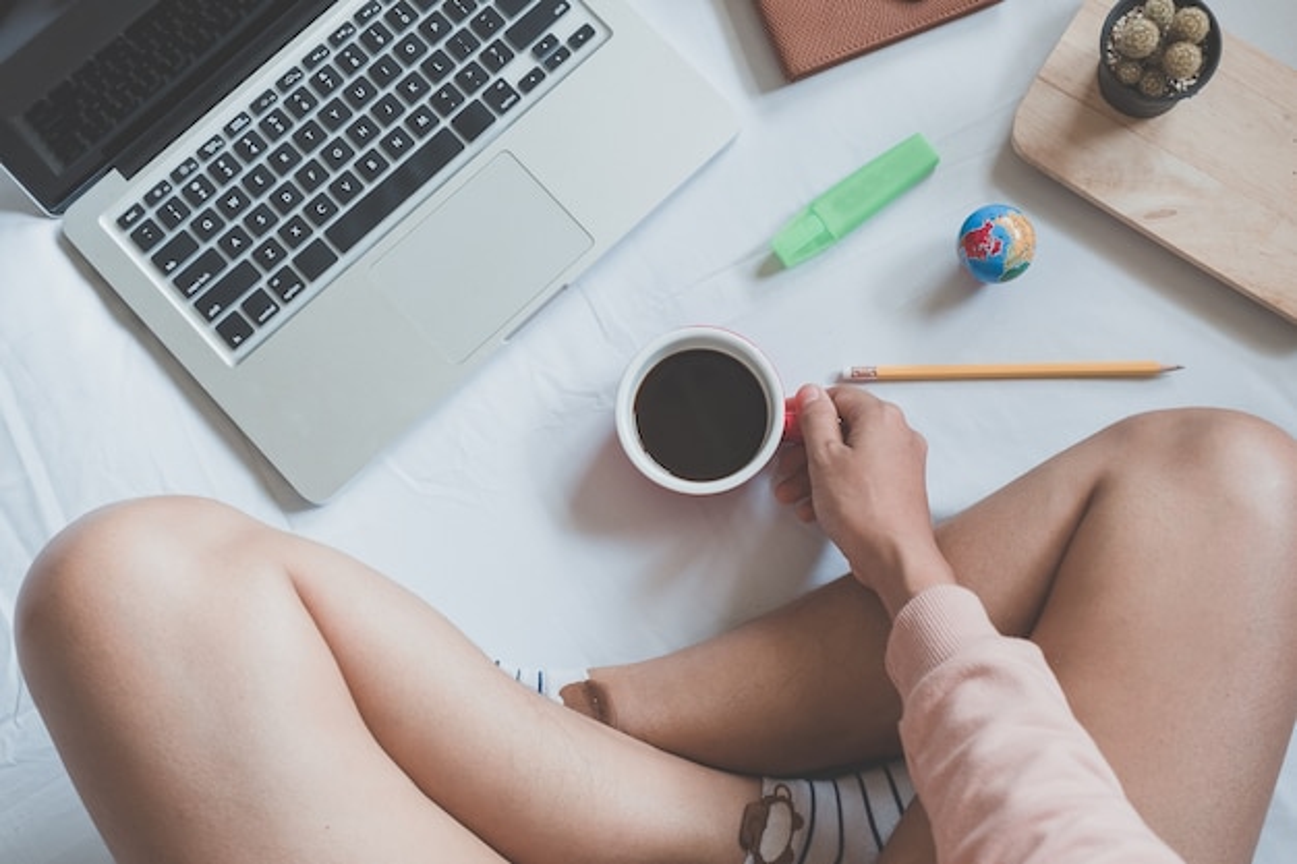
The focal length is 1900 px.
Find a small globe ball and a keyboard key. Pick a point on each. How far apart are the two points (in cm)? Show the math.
Small globe ball: pixel (997, 243), depth ≈ 103.2 cm
Keyboard key: pixel (394, 189), depth ≈ 104.1 cm
Offset in the image plane ≈ 33.0 cm
Depth offset = 104.1 − 103.2 = 0.9 cm
Straight-line distance = √(offset in the image plane² + depth offset²) = √(33.0² + 0.9²) = 33.0 cm
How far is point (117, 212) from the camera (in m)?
1.034
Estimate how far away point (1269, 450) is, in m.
0.984
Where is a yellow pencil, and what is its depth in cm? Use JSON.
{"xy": [1007, 369], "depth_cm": 105.5}
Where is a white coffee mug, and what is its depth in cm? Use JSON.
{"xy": [701, 411], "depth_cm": 103.4}
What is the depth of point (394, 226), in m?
1.043
